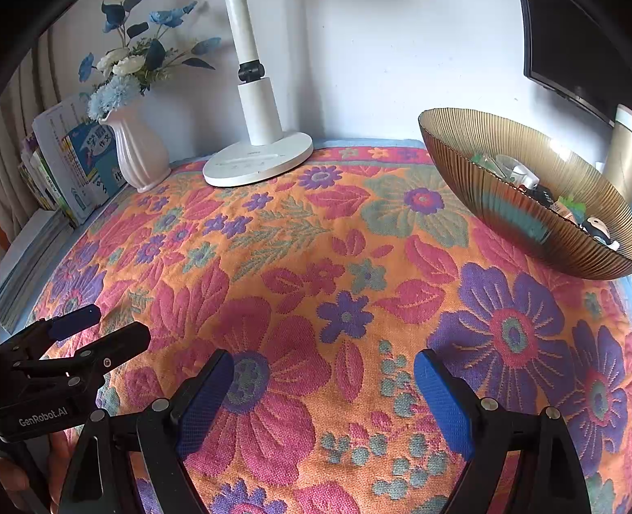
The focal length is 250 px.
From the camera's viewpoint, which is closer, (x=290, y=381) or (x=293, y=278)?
(x=290, y=381)

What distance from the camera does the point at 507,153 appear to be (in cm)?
23.4

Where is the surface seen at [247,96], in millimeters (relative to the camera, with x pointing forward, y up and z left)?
(270, 212, 90)

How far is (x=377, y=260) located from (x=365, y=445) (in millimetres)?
112

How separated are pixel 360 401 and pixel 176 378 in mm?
107

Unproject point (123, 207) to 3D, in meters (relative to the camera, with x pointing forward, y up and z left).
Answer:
(0.314, 0.091, 0.313)

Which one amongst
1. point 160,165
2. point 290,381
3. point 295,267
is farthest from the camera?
point 160,165

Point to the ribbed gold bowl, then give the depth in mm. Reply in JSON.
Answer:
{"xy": [502, 207], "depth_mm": 117}

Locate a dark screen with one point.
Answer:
(571, 49)

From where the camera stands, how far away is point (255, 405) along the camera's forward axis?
105 millimetres

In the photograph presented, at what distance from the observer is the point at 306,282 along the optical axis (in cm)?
15.6

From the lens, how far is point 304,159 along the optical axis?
28.8 cm

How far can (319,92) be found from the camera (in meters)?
0.320

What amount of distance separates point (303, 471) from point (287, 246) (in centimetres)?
14.5

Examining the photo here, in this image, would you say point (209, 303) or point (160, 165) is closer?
point (209, 303)

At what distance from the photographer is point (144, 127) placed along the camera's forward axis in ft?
0.923

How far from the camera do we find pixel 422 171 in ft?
0.810

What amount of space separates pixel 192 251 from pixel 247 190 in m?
0.097

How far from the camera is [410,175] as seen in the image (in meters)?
0.242
